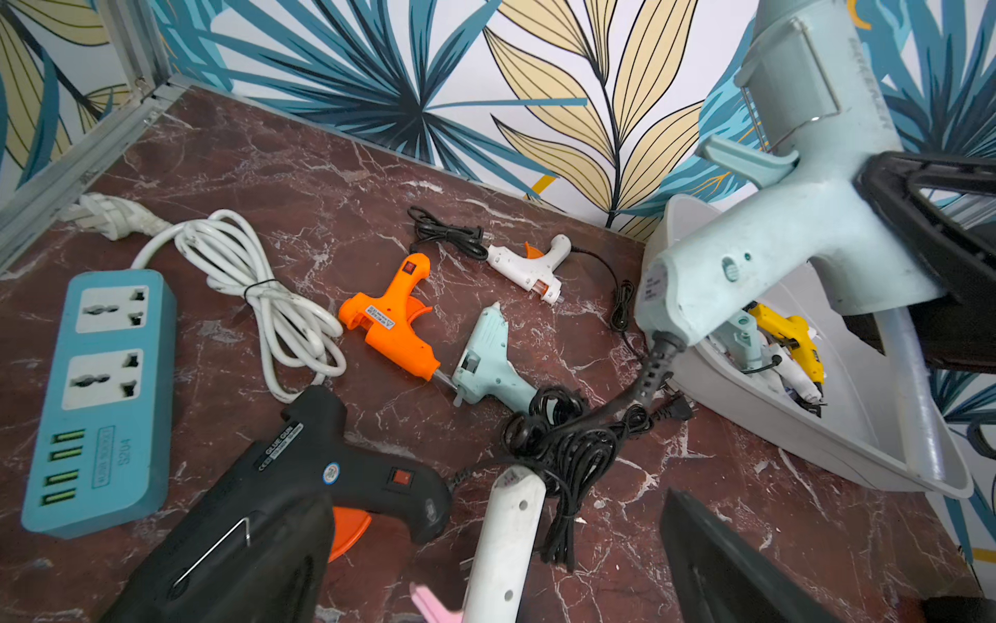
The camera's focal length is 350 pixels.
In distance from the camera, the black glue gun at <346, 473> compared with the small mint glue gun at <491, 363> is closer.
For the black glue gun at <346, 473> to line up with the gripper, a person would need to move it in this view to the right.
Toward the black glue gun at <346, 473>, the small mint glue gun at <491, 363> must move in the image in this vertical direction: down.
